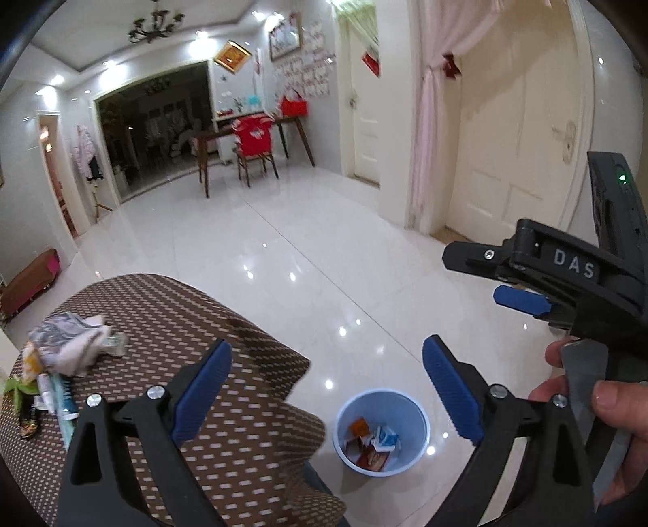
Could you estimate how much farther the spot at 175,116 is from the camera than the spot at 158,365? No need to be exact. 3.3 meters
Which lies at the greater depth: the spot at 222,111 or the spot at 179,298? the spot at 222,111
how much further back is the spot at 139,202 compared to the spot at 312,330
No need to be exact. 1.9 meters
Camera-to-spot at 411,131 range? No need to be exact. 1.3 meters
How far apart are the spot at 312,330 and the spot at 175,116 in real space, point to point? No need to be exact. 5.0 meters
